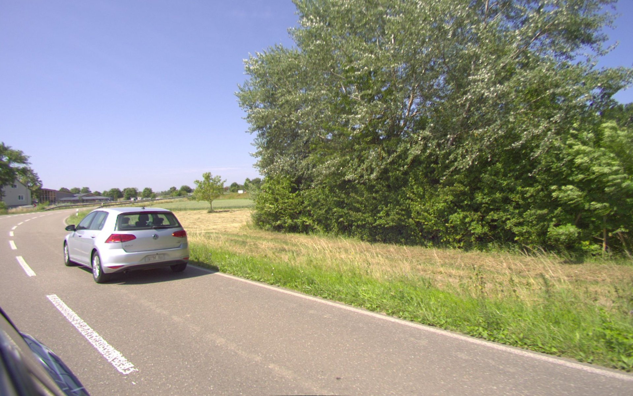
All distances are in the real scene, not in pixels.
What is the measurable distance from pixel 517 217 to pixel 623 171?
311cm

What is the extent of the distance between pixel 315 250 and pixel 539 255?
8.35 metres

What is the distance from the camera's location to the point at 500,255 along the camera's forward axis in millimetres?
11736

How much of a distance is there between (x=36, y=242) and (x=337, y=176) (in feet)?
45.2

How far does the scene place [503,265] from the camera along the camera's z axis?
1086 centimetres

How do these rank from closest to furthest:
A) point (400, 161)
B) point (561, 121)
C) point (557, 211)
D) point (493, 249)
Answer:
point (561, 121), point (557, 211), point (493, 249), point (400, 161)

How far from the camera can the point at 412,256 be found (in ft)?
42.0

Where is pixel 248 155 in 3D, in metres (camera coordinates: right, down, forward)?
(-4.13, -2.61, 21.51)

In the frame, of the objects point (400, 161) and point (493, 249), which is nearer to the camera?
point (493, 249)

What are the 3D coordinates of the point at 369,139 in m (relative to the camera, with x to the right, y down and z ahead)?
(2.54, -2.45, 14.35)

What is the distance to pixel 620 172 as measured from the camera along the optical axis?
9271 millimetres

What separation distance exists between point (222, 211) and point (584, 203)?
55838 mm

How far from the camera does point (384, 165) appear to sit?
13.1 metres

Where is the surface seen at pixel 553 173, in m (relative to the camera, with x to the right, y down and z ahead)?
(7.69, -0.74, 10.44)

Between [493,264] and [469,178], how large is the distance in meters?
3.23

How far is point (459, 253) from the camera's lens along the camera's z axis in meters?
12.5

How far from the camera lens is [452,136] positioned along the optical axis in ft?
45.4

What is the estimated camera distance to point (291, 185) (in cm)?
2048

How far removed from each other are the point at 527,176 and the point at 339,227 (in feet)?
29.3

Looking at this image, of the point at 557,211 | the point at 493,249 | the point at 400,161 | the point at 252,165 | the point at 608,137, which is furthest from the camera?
the point at 252,165

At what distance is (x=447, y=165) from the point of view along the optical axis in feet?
47.3

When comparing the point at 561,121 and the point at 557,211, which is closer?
the point at 561,121

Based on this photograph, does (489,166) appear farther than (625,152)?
Yes
